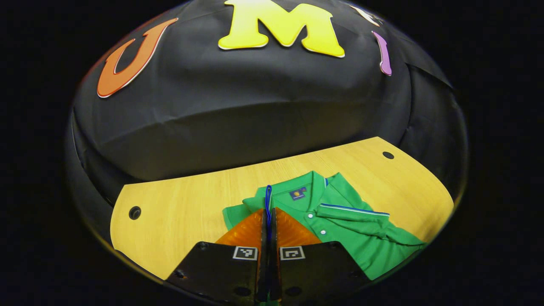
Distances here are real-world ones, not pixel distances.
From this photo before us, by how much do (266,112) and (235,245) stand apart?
0.28m

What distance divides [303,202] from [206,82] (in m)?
0.34

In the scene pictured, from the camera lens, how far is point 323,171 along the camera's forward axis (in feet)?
1.04

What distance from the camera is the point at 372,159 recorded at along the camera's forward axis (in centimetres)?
33.7

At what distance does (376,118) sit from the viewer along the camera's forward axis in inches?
16.61

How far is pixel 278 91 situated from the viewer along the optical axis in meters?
0.27

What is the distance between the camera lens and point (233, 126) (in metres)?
0.29

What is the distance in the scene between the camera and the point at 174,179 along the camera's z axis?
0.30 m

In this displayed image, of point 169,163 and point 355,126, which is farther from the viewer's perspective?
point 355,126

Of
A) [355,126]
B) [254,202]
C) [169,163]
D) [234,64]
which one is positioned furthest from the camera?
[355,126]

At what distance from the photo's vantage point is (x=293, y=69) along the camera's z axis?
0.810 ft

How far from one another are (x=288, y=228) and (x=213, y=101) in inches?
11.03

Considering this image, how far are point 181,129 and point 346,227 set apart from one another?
0.40 metres

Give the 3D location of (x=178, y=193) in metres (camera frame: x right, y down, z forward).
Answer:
(-0.222, 0.102, 0.260)

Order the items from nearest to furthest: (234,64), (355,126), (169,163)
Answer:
1. (234,64)
2. (169,163)
3. (355,126)

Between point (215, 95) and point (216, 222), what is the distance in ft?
0.92

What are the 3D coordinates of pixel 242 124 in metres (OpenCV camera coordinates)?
(-0.066, -0.080, 0.292)

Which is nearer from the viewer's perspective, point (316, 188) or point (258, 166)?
point (316, 188)

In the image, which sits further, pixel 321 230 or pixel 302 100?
pixel 302 100

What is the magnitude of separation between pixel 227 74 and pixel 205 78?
0.05m

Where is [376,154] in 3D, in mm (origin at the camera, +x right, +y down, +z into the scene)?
(353, -6, 358)

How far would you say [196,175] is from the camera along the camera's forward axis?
32.2cm

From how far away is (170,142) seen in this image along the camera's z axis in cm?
25.9
